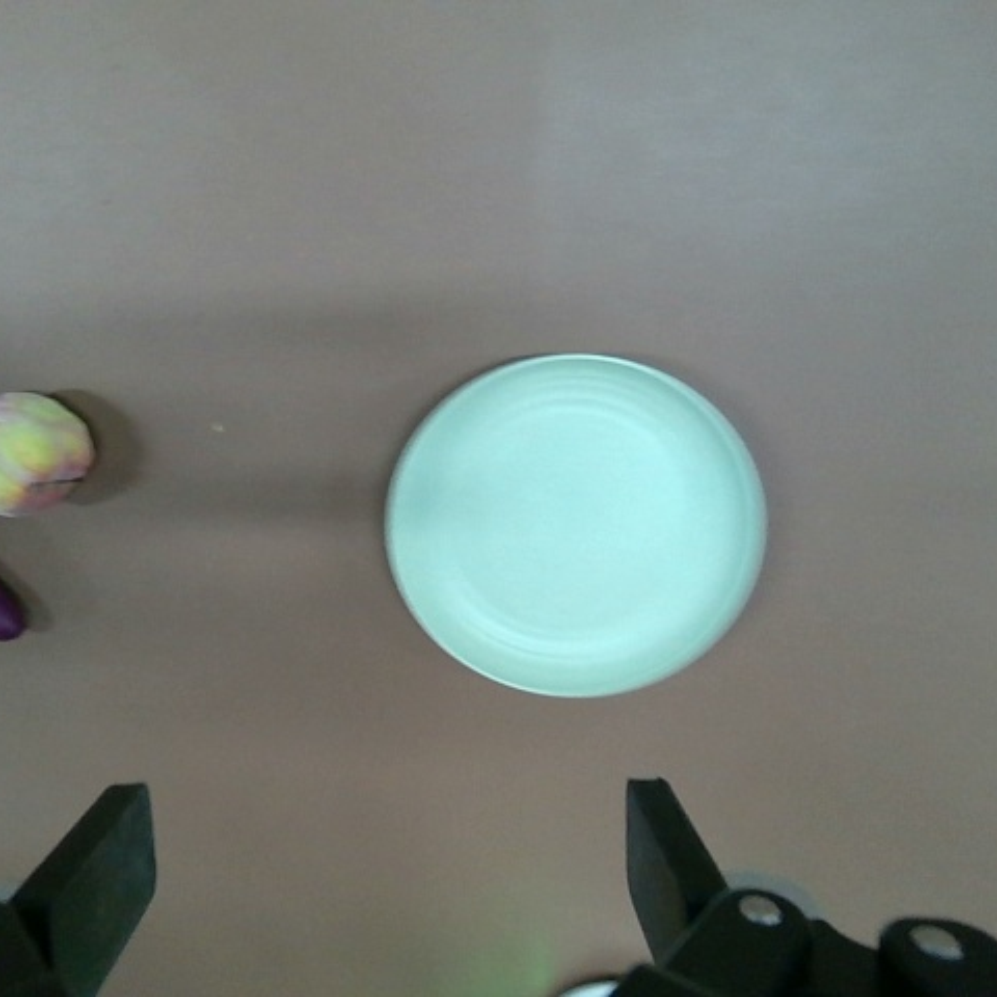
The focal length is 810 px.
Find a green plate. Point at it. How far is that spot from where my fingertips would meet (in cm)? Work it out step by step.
Where the fingertips would meet: at (390, 794), depth ≈ 16.4 cm
Green plate: at (574, 524), depth ≈ 51.1 cm
Forward = object depth − fingertip depth = 51.1 − 16.4 = 34.7 cm
Right of the fingertips ≈ 9.4 cm
Down from the fingertips ≈ -4.5 cm
Straight-line distance = √(forward² + right² + down²) = √(34.7² + 9.4² + (-4.5)²) = 36.2 cm
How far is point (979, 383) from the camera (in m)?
0.46
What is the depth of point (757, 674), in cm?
53.5
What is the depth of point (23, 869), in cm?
67.7
